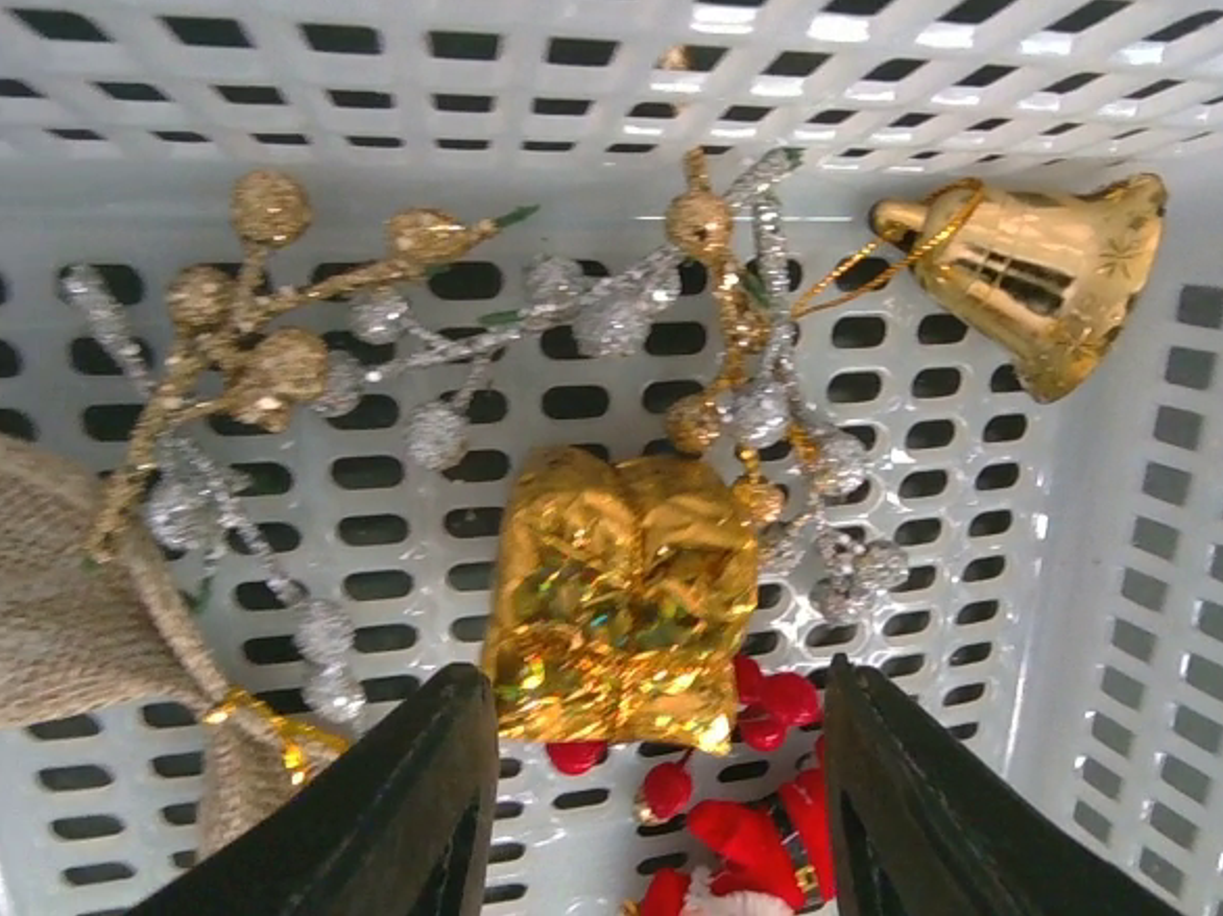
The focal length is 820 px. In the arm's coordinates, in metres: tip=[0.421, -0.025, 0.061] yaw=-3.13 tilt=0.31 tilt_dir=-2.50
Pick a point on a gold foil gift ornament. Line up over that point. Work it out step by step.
Gold foil gift ornament: pixel (627, 562)
Spot straight below the gripper: (644, 657)
Error right in the picture: about -0.001 m
Error up in the picture: about 0.012 m
Picture right, in the arm's axes = (cos(yaw), sin(yaw)) = (cos(-3.13), sin(-3.13)) = (-1.000, -0.012)
Picture up, in the arm's axes = (-sin(yaw), cos(yaw)) = (0.012, -1.000)
Move = error right * picture right + error up * picture up = -0.001 * (-1.000, -0.012) + 0.012 * (0.012, -1.000) = (0.001, -0.012) m
Target = tip + move = (0.421, -0.025) + (0.001, -0.012) = (0.422, -0.037) m
Length of the move = sqrt(0.001^2 + (-0.012)^2) = 0.012 m
Lined up to begin with (within 0.02 m)? 0.012 < 0.02, so yes
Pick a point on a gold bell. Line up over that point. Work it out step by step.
Gold bell: pixel (1040, 270)
Spot straight below the gripper: (644, 657)
Error right in the picture: about 0.060 m
Error up in the picture: about 0.048 m
Picture right, in the arm's axes = (cos(yaw), sin(yaw)) = (cos(-3.13), sin(-3.13)) = (-1.000, -0.012)
Picture up, in the arm's axes = (-sin(yaw), cos(yaw)) = (0.012, -1.000)
Move = error right * picture right + error up * picture up = 0.060 * (-1.000, -0.012) + 0.048 * (0.012, -1.000) = (-0.059, -0.049) m
Target = tip + move = (0.421, -0.025) + (-0.059, -0.049) = (0.362, -0.074) m
Length of the move = sqrt((-0.059)^2 + (-0.049)^2) = 0.077 m
Lined up to begin with (within 0.02 m)? 0.077 >= 0.02, so no
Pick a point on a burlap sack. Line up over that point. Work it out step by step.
Burlap sack: pixel (88, 637)
Spot straight below the gripper: (644, 657)
Error right in the picture: about -0.070 m
Error up in the picture: about 0.002 m
Picture right, in the arm's axes = (cos(yaw), sin(yaw)) = (cos(-3.13), sin(-3.13)) = (-1.000, -0.012)
Picture up, in the arm's axes = (-sin(yaw), cos(yaw)) = (0.012, -1.000)
Move = error right * picture right + error up * picture up = -0.070 * (-1.000, -0.012) + 0.002 * (0.012, -1.000) = (0.070, -0.001) m
Target = tip + move = (0.421, -0.025) + (0.070, -0.001) = (0.491, -0.026) m
Length of the move = sqrt(0.070^2 + (-0.001)^2) = 0.070 m
Lined up to begin with (within 0.02 m)? 0.070 >= 0.02, so no
